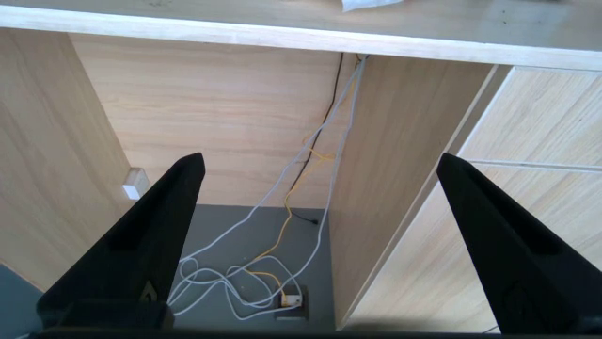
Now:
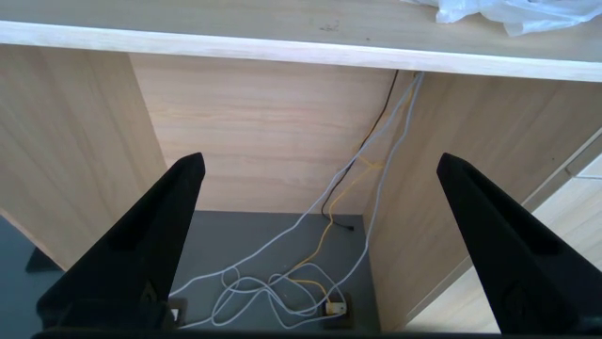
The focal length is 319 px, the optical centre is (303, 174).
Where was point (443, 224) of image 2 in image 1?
[374, 215]
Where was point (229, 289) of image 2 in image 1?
[187, 280]
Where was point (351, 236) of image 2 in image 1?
[312, 230]
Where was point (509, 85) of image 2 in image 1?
[417, 72]
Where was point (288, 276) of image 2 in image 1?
[246, 268]
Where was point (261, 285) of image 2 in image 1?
[219, 277]
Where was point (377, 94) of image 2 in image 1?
[324, 86]
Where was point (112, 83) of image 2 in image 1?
[50, 70]
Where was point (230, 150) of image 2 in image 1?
[187, 141]
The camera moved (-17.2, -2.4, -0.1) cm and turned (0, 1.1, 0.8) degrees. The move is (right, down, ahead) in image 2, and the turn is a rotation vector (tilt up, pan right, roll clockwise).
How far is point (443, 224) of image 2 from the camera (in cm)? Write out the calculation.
Same point in image 1: (374, 215)
Lens distortion: small
With the camera's turn undone = (374, 215) rotated by (0, -1.1, -0.8) degrees = (368, 214)
Parallax in x = 368 - 443 = -75 px
Pixels from centre = 368 - 303 = 65 px
Depth = (focal length · move right - pixels from centre · move ahead) / parallax = (319 · (-17.2) - 65 · (-0.1)) / (-75) = (-5486.8 - (-6.5)) / (-75) = -5480.3 / (-75) = 73.1 cm
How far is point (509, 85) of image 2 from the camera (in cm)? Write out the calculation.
Same point in image 1: (417, 72)
Lens distortion: small
With the camera's turn undone = (417, 72) rotated by (0, -1.1, -0.8) degrees = (409, 71)
Parallax in x = 409 - 509 = -100 px
Pixels from centre = 409 - 303 = 106 px
Depth = (focal length · move right - pixels from centre · move ahead) / parallax = (319 · (-17.2) - 106 · (-0.1)) / (-100) = (-5486.8 - (-10.6)) / (-100) = -5476.2 / (-100) = 54.8 cm
